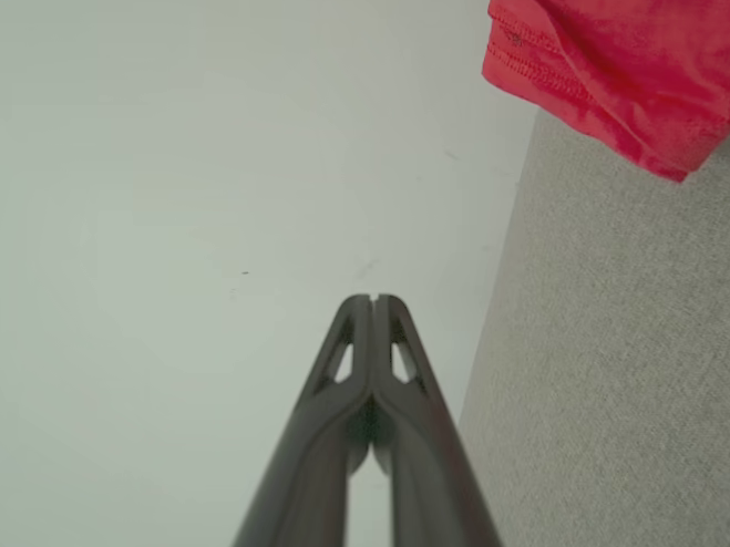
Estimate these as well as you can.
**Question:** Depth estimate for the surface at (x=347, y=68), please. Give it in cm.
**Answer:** 37.7 cm

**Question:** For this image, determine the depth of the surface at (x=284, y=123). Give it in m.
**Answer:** 0.385 m

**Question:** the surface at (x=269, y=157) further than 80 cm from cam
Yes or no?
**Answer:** no

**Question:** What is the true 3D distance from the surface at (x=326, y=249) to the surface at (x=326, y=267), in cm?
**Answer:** 1.4 cm

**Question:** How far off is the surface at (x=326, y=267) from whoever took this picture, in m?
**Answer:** 0.428 m

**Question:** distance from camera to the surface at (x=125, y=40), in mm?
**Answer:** 360 mm

